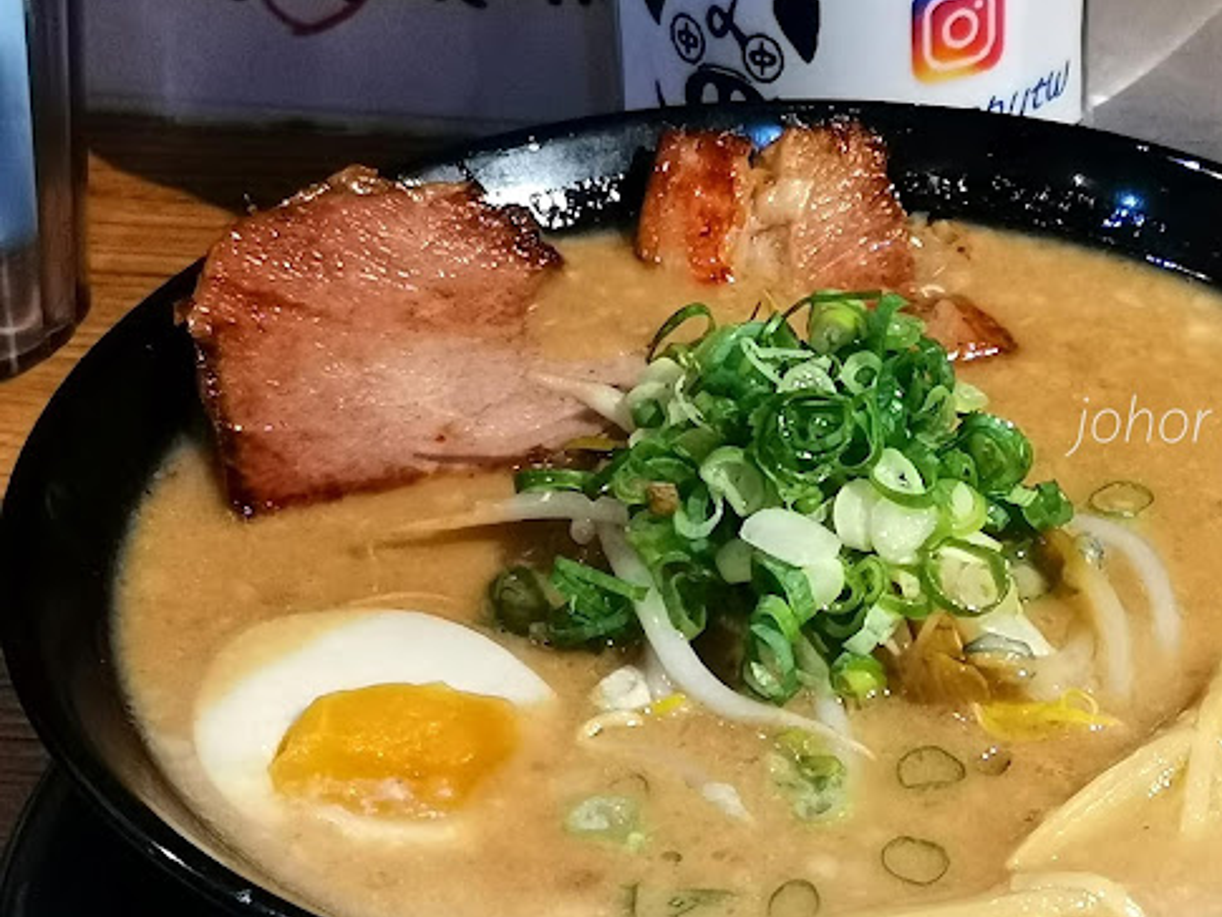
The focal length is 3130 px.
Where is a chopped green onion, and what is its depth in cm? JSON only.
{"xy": [797, 495], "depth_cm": 42.5}
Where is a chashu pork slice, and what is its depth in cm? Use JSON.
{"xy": [376, 338], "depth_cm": 48.4}
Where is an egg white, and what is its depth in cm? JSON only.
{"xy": [323, 668], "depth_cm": 43.4}
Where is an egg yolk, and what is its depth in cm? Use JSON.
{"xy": [394, 749], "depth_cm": 41.7}
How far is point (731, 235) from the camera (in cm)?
52.3
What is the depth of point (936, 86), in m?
0.56
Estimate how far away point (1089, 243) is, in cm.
53.6
